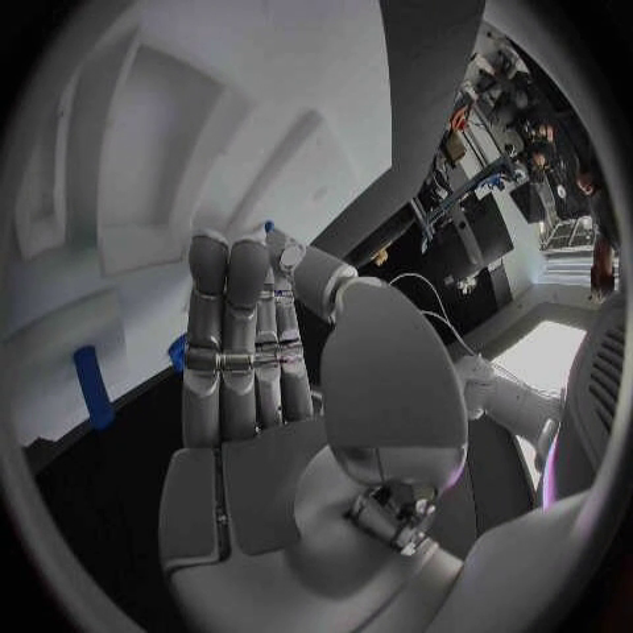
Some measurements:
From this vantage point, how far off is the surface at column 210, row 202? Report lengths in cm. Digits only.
7.9
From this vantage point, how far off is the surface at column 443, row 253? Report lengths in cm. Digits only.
93.6
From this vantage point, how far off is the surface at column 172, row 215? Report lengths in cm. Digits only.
6.6
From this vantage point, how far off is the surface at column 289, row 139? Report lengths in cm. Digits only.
7.7
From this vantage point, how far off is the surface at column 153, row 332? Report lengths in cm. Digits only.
13.2
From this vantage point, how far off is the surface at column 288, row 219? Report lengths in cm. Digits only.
15.2
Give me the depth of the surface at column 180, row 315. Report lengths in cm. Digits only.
15.2
